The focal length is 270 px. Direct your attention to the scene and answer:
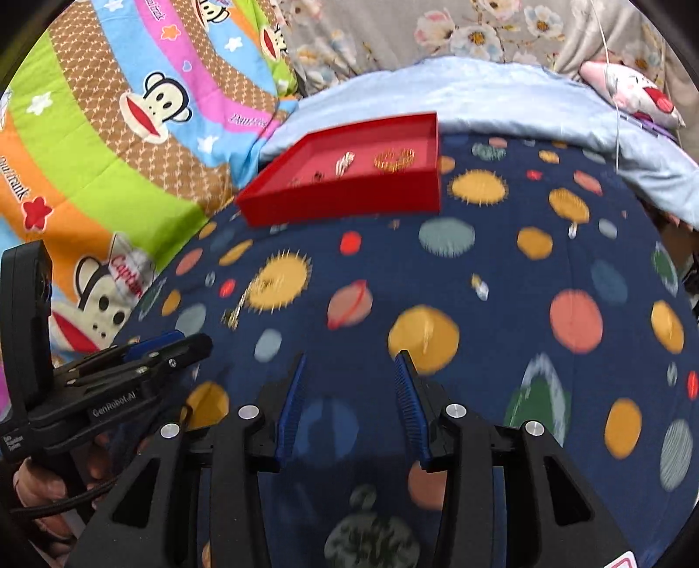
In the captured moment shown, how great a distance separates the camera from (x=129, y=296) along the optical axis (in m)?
0.33

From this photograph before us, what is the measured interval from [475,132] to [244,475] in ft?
1.64

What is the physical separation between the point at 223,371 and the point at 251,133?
1.893ft

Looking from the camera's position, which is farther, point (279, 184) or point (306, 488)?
point (279, 184)

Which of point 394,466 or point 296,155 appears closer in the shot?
point 394,466

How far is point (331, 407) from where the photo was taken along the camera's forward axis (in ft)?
0.52

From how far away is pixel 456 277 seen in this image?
0.638 feet

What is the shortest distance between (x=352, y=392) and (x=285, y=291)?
11.8 centimetres

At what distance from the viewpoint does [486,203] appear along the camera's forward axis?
0.24m

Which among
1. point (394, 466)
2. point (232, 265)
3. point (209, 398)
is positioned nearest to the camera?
point (394, 466)

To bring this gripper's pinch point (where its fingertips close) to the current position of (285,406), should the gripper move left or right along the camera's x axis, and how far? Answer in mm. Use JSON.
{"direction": "left", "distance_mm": 23}

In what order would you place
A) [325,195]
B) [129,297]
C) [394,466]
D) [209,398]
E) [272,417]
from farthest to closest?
[129,297]
[325,195]
[209,398]
[394,466]
[272,417]

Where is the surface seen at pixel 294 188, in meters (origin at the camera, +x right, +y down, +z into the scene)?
(-0.060, -0.112, 0.267)

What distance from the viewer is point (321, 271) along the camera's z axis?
241 millimetres

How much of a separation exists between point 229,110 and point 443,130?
57.3cm

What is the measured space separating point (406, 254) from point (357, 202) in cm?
8.2

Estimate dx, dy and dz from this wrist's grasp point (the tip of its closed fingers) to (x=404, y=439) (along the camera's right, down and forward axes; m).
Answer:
(0.029, 0.045, 0.004)

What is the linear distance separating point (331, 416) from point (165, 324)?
237 mm

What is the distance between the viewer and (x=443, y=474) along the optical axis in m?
0.11

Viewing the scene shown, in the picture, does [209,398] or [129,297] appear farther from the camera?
[129,297]

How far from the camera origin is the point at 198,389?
193mm

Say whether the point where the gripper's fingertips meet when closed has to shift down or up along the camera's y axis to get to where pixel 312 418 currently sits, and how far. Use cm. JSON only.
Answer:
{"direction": "down", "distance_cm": 4.2}

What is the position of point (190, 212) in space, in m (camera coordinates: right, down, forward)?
(-0.285, -0.145, 0.404)

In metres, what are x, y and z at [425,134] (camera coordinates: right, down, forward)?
(0.125, -0.267, 0.383)

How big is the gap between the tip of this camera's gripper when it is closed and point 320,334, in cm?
7.3

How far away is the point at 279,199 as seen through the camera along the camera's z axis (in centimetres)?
28.4

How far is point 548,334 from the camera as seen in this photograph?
0.467ft
